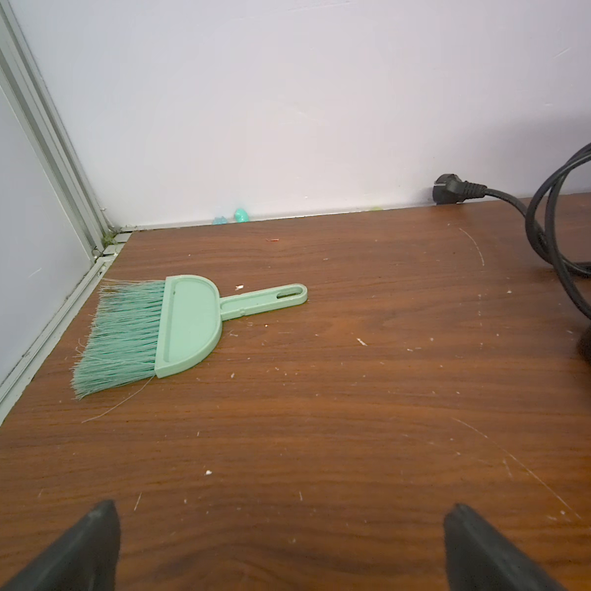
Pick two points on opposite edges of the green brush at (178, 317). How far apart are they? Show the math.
Real size ≈ 19.3 cm
Edge pixels: (88, 340), (305, 287)
Size in the image = √((305 − 88)² + (340 − 287)²) = 223 px
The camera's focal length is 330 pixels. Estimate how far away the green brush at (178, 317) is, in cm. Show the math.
Depth = focal length × real size / size in the image = 330 × 19.3 / 223 = 28.6 cm
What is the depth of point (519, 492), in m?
0.173
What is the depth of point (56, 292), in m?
0.396
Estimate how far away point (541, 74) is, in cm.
35.9
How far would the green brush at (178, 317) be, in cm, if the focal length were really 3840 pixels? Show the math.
Depth = focal length × real size / size in the image = 3840 × 19.3 / 223 = 332.3 cm
